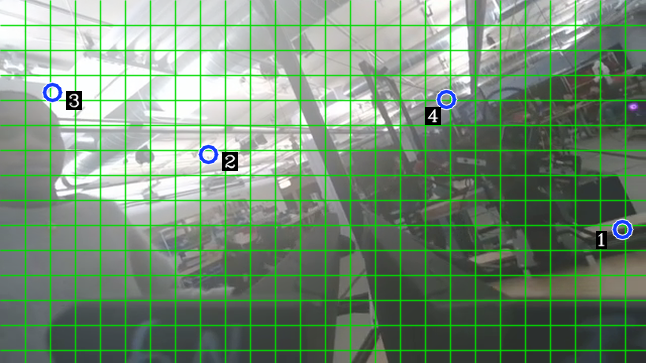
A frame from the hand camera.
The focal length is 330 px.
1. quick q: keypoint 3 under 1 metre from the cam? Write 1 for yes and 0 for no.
0
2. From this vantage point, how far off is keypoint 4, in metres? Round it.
4.9 metres
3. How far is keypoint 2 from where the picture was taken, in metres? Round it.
5.3 metres
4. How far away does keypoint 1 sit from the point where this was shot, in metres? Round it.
0.6 metres
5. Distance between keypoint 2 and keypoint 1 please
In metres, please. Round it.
5.2 metres
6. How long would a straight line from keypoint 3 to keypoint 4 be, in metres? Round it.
4.6 metres
